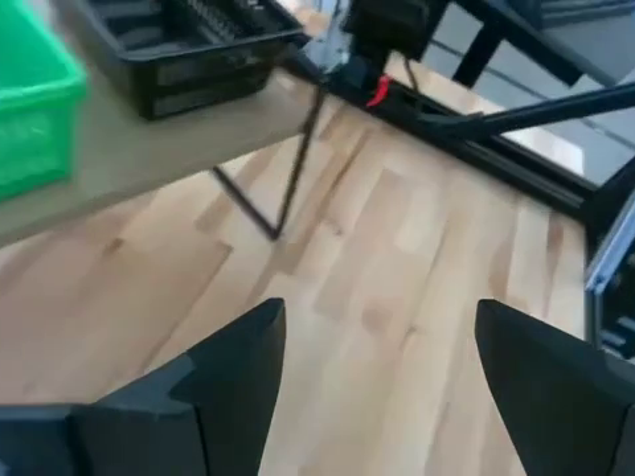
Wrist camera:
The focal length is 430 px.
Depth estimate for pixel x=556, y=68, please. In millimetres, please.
743 millimetres
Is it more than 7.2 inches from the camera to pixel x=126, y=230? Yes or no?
Yes
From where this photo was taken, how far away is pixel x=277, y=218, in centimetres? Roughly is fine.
43 centimetres
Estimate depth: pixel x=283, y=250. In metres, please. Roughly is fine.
0.41 metres
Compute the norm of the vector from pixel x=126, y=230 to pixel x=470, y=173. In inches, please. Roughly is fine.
16 inches
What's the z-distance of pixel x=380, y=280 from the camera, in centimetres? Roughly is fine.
42 centimetres
